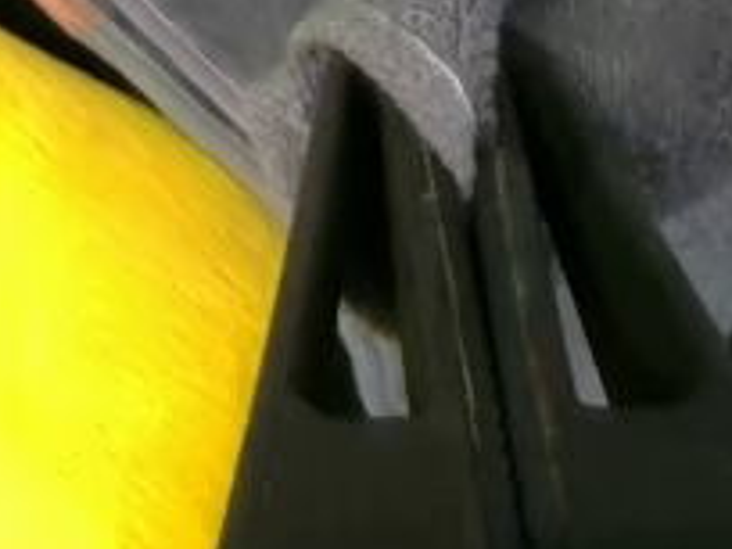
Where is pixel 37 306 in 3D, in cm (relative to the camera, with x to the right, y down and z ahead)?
(-5.0, 0.5, 17.4)

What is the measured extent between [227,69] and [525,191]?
4.26 inches

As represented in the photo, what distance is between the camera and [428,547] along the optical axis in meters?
0.080

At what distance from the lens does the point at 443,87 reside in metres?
0.113

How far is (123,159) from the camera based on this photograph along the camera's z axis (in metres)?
0.180

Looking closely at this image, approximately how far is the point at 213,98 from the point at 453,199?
0.103m

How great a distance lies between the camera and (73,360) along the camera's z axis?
173 mm

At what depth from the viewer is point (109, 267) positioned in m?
0.175

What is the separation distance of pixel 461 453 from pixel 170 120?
0.390 feet

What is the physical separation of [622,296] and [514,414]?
0.017 m

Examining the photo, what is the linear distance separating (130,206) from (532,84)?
81 mm

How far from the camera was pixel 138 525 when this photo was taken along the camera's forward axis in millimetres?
173

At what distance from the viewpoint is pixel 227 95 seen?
0.655 ft

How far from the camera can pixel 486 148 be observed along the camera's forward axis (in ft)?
0.360

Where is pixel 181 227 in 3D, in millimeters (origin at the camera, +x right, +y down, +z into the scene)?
(-29, -7, 179)

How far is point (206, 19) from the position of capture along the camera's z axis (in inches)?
8.13

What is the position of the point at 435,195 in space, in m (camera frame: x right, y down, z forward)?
(0.006, -0.007, 0.105)

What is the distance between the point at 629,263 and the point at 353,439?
29mm
